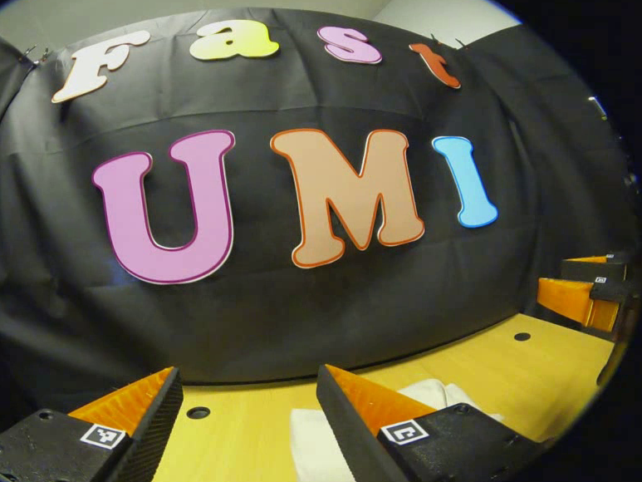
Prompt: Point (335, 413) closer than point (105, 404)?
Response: No

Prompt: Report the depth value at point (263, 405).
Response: About 30.6 centimetres

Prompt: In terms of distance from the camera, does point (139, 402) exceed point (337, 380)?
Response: No

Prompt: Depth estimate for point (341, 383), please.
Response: About 10.9 centimetres

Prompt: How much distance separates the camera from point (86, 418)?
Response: About 4.4 centimetres

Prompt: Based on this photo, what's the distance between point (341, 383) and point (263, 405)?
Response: About 28.6 centimetres

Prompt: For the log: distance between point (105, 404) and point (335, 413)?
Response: About 9.9 centimetres

